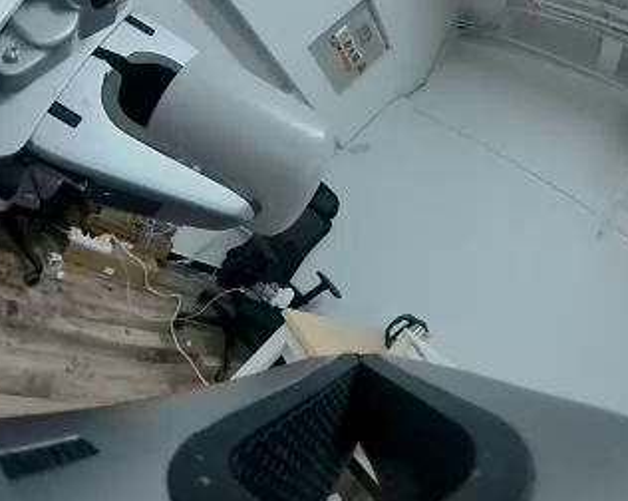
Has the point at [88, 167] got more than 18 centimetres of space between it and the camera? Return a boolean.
false
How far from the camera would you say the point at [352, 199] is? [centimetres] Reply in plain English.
Relative to the camera, the point at [352, 199] sits at a depth of 201.4 centimetres.
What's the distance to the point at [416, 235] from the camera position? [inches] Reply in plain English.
The point at [416, 235] appears at a camera distance of 67.5 inches.
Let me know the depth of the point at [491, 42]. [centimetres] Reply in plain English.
From the lens, the point at [491, 42] is about 170.3 centimetres away.
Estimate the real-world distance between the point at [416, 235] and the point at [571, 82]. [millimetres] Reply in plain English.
The distance of the point at [416, 235] from the point at [571, 82] is about 1521 millimetres.
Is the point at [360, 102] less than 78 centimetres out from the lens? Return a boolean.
false
